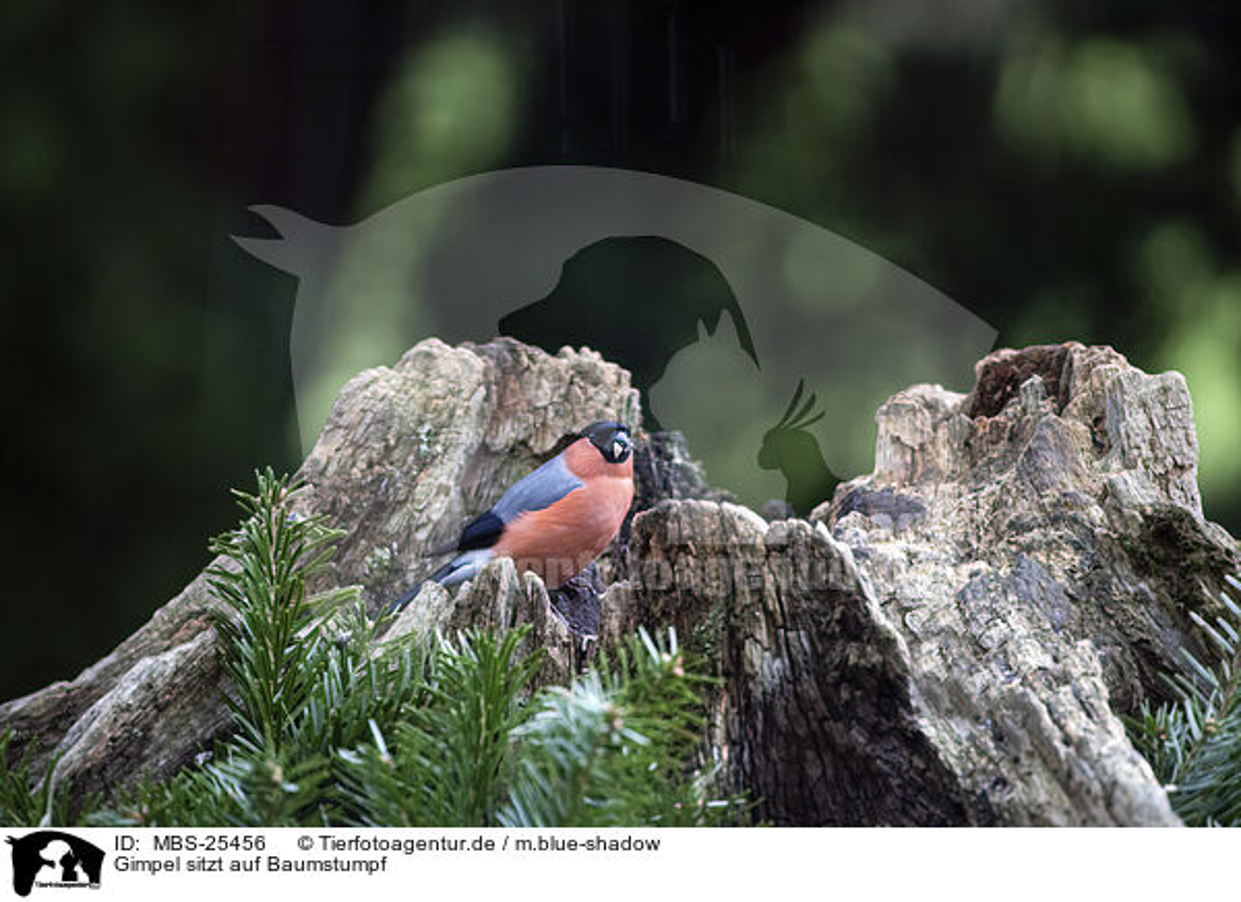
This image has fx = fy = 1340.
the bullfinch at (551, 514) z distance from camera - 0.66 m
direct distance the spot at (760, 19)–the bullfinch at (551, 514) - 0.26 m
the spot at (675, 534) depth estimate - 0.62 m
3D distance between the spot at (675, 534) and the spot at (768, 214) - 0.17 m
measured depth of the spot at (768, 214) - 0.66 m
